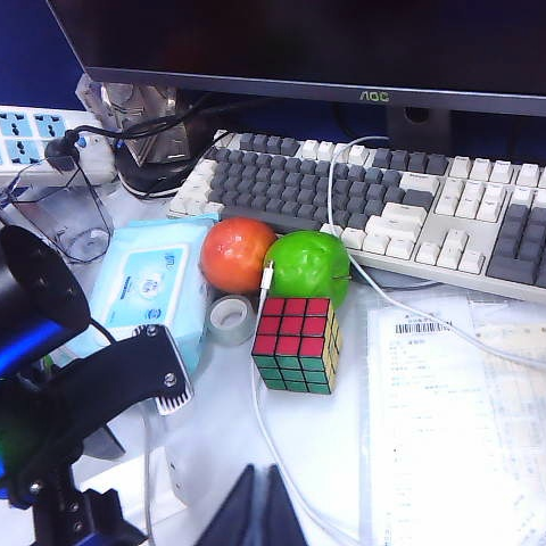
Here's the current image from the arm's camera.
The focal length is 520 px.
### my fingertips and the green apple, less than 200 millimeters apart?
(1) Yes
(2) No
2

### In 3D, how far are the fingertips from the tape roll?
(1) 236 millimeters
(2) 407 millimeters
2

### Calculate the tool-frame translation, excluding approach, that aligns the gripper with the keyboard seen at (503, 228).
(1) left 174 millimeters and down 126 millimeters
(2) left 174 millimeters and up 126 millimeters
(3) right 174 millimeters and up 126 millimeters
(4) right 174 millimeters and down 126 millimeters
4

